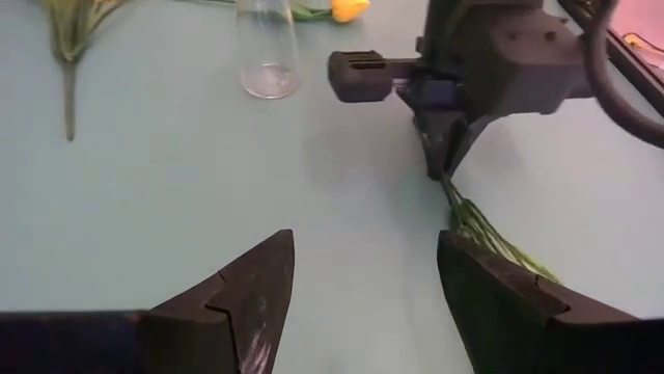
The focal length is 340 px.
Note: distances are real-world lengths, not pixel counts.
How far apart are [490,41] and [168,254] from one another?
24.4 centimetres

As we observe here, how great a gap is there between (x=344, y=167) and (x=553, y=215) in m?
0.175

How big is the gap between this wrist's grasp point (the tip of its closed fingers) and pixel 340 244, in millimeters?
140

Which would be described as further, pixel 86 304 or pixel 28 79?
pixel 28 79

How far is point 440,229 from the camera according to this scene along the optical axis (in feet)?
0.848

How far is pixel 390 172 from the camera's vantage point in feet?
0.937

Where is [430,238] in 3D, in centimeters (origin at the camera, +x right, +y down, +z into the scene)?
(7.0, 3.8, 25.4)

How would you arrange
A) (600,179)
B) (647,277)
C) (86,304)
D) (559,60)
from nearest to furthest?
(559,60) < (86,304) < (647,277) < (600,179)

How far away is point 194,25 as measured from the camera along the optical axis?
1.266 feet

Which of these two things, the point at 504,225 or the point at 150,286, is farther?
the point at 504,225

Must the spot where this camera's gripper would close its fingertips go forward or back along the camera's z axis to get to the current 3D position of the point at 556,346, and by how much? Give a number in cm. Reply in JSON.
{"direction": "back", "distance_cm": 5.3}

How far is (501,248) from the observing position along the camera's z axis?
0.817 ft

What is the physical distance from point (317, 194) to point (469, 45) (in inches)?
5.84

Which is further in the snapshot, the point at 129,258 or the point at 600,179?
the point at 600,179

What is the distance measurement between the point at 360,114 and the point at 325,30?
0.142 meters

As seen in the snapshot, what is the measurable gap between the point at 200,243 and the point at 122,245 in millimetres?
55

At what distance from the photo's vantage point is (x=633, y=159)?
30.9 cm

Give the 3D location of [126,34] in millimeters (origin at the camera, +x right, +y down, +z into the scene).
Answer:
(-236, -171, 370)

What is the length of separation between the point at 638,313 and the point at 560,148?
0.488 feet

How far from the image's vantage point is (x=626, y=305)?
233 mm

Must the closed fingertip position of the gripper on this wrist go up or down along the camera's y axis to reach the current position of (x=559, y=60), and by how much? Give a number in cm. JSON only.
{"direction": "up", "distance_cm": 8.2}

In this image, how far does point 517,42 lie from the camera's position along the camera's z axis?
0.173m

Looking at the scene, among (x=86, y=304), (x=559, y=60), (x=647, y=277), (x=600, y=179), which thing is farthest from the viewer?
(x=600, y=179)

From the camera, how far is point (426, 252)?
24.7 cm

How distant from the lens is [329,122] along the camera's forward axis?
12.36 inches

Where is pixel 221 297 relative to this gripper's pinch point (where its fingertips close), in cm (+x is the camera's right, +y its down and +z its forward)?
(-3.2, 0.2, -4.6)

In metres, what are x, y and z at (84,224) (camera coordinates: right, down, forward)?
(-0.187, 0.027, 0.244)
